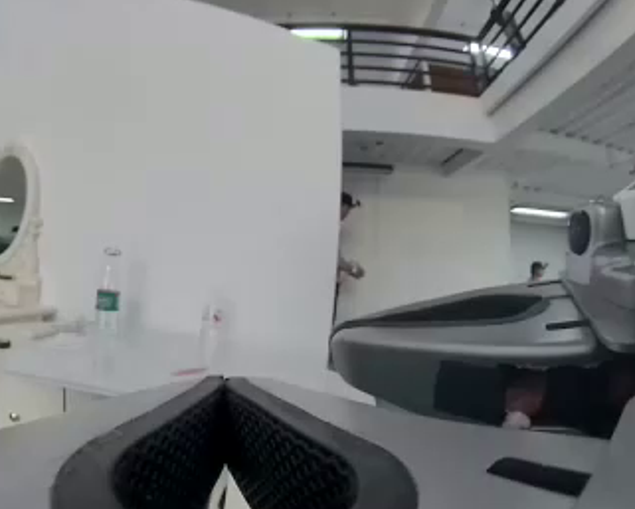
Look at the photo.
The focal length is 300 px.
### the table at (95, 367) further than 28 centimetres from cam
True or false? (Use "unknown" if it's out of view.)
True

### Verify: pixel (495, 242) has smaller depth from the camera than pixel (16, 20). True or false?
False

